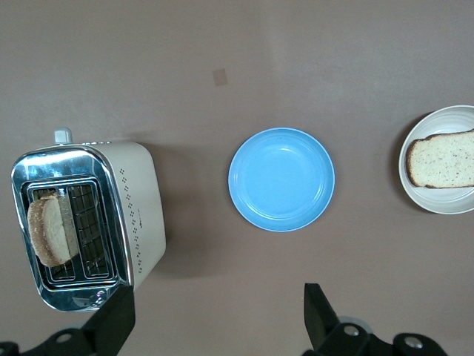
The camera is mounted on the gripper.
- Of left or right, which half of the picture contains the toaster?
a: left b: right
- a
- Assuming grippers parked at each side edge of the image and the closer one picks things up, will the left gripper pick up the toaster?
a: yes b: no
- a
